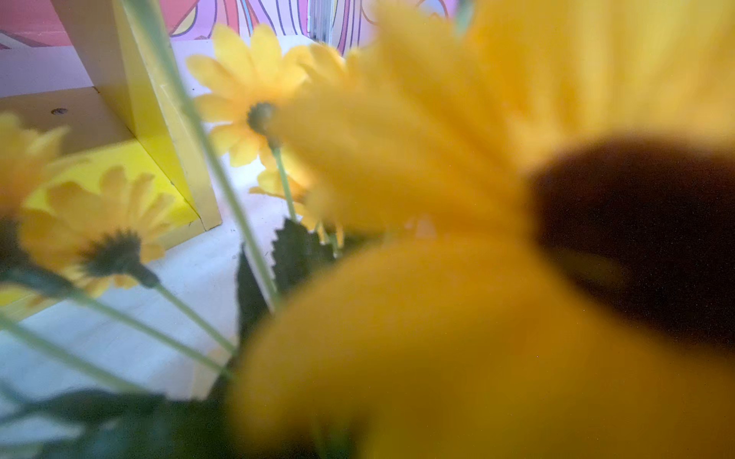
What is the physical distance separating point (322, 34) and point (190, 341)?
61.7cm

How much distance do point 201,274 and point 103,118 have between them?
16.5 centimetres

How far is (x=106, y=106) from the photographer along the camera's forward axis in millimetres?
214

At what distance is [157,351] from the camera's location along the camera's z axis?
4.93 inches

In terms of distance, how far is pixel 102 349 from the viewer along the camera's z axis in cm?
12.1

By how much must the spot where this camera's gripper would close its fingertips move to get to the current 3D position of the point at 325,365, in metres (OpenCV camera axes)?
(-0.014, -0.009, -0.013)

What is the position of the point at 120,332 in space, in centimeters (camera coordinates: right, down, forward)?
(-12.3, 5.0, 12.7)

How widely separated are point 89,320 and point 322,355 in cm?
13.2

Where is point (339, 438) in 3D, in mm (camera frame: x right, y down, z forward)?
(-10, 65, 83)

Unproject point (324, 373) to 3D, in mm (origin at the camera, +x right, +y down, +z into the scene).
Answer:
(-15, 45, 82)

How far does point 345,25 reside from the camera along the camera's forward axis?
1.792 feet

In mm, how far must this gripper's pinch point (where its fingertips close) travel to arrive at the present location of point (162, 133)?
160

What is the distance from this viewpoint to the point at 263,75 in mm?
111

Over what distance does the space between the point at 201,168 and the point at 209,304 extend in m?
0.074

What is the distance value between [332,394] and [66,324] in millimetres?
141

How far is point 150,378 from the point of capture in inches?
4.64

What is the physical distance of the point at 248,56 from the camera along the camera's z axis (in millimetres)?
108

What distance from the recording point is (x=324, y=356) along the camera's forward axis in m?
0.083

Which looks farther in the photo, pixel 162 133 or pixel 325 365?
pixel 162 133

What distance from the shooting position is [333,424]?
84mm

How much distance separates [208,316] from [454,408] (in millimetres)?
133
